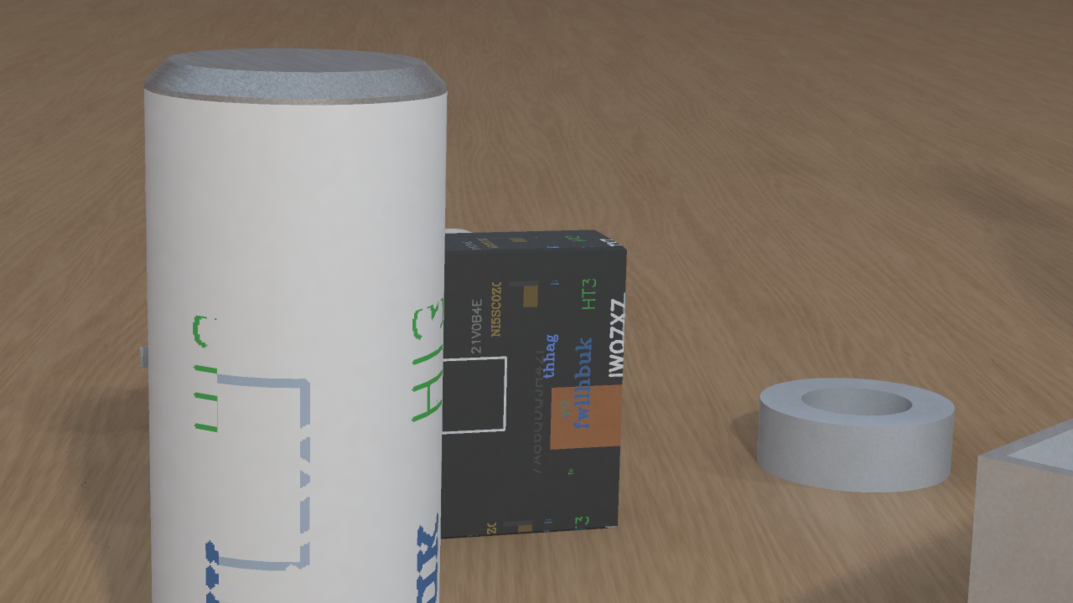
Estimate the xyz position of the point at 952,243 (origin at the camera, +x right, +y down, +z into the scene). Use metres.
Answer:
(0.197, -0.028, 0.971)

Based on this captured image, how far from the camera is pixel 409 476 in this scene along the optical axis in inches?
14.23

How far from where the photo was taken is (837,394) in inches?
24.09

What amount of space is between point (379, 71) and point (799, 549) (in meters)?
0.224

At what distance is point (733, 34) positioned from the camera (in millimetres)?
2215

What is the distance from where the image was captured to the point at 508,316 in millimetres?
516

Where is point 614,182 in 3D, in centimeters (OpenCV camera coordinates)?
(4.3, -6.6, 113.7)

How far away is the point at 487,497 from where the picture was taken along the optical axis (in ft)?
1.720

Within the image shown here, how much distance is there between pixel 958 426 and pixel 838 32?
5.548ft

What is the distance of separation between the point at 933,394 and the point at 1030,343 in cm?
17.1

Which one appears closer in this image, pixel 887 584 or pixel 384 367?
pixel 384 367

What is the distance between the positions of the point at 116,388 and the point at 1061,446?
15.04 inches

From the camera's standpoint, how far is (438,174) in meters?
0.359

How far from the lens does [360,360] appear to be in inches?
13.76

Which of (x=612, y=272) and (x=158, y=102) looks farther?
(x=612, y=272)

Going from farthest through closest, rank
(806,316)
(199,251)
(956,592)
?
(806,316) → (956,592) → (199,251)

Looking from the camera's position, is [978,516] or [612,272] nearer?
[978,516]

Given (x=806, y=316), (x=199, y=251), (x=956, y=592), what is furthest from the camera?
(x=806, y=316)

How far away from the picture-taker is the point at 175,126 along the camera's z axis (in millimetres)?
345

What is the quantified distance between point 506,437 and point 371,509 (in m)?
0.167

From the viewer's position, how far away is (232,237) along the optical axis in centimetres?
34.3

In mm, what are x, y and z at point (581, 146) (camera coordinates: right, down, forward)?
(28, -97, 1284)

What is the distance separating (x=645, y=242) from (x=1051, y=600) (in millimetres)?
620
